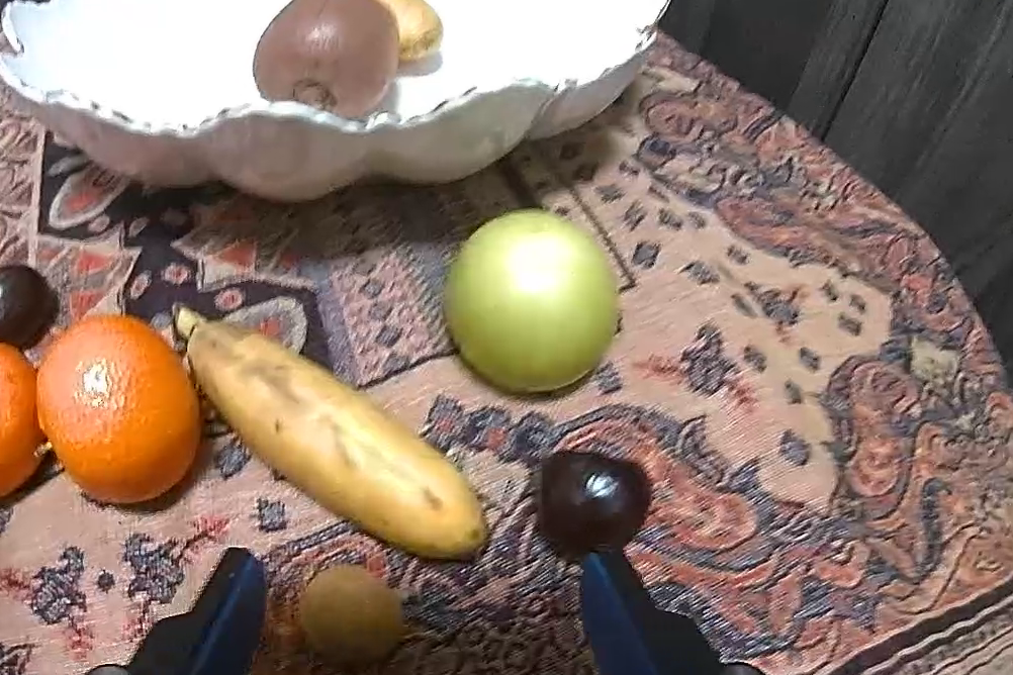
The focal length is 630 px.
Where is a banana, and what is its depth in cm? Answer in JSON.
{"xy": [319, 432], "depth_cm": 13.7}
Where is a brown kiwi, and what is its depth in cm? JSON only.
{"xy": [331, 50], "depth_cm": 19.4}
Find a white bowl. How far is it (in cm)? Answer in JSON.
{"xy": [134, 59], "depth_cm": 24.6}
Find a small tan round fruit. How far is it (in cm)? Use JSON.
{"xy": [353, 624], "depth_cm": 12.5}
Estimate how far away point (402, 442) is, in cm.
13.8
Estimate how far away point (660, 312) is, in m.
0.188
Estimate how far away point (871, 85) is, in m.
0.259
